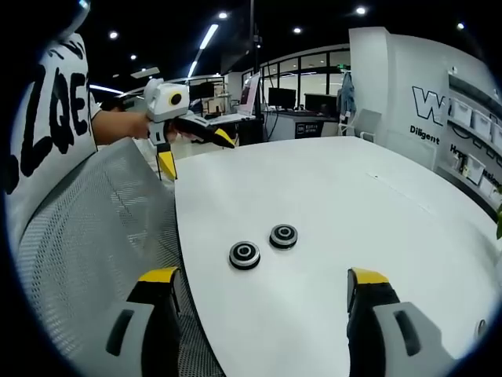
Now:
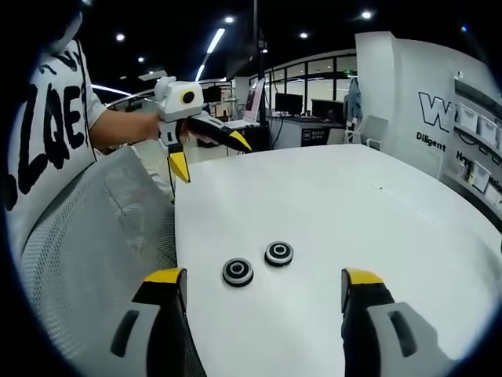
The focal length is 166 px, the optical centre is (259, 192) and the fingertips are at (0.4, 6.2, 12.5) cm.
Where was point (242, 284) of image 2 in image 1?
[249, 267]
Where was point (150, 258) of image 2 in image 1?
[152, 252]
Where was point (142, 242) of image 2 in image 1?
[144, 235]
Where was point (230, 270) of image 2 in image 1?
[238, 253]
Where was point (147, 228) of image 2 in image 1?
[148, 221]
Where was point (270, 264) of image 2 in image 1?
[275, 246]
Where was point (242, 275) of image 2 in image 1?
[249, 257]
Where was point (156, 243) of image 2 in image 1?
[158, 238]
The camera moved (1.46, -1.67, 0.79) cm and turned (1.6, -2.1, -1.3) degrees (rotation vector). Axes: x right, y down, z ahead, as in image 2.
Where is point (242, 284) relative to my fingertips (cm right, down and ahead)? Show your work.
Match in image 1: (249, 267)
Lens distortion: too large to triangulate
Estimated depth: about 19.8 cm
Right of the camera: about -2.2 cm
Down from the camera: about 12.3 cm
From the fingertips = (right, down, depth) - fingertips = (-2.2, 12.3, 19.8) - (0.4, 6.2, 12.5) = (-2.6, 6.1, 7.3) cm
If I closed now, would that point be between the fingertips? no
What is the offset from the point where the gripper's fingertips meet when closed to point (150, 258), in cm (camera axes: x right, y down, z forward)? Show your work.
Match in image 1: (152, 252)
Lens distortion: too large to triangulate
Estimated depth: about 21.9 cm
Right of the camera: about -18.3 cm
Down from the camera: about 10.9 cm
From the fingertips = (right, down, depth) - fingertips = (-18.3, 10.9, 21.9) - (0.4, 6.2, 12.5) = (-18.7, 4.7, 9.4) cm
If I closed now, would that point be between the fingertips? no
